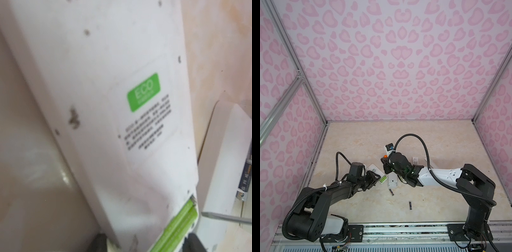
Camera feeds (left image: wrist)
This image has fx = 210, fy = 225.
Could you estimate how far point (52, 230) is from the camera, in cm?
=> Approximately 8.0 centimeters.
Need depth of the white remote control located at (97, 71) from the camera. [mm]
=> Its depth is about 57 millimeters.
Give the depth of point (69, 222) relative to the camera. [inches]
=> 3.3 inches from the camera.
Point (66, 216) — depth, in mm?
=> The camera is 83 millimeters from point (66, 216).
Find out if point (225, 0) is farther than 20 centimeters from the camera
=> nope
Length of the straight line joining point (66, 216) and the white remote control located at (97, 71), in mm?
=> It comes to 54 millimeters.
